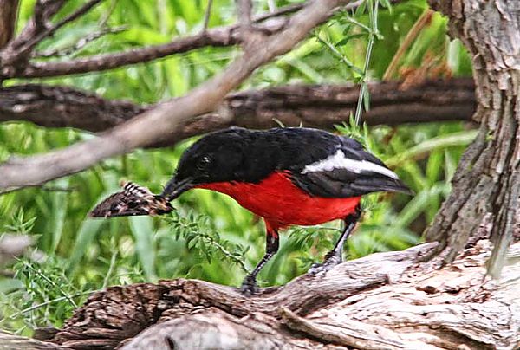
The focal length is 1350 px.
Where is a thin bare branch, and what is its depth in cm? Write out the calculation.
Position in the image: (140, 52)
Edges: (8, 75), (286, 21)
Size in pixels = √((286 - 8)² + (75 - 21)²) = 283 px
True size ≈ 27.3 cm
Distance = focal length × true size / size in pixels = 1350 × 27.3 / 283 = 130.2 cm
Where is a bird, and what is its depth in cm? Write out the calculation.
Position in the image: (286, 180)
Edges: (175, 170), (411, 192)
Size in pixels = √((411 - 175)² + (192 - 170)²) = 237 px
True size ≈ 17.2 cm
Distance = focal length × true size / size in pixels = 1350 × 17.2 / 237 = 98.0 cm
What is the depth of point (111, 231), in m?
1.39
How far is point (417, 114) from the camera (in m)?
1.48
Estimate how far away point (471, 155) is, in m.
1.00
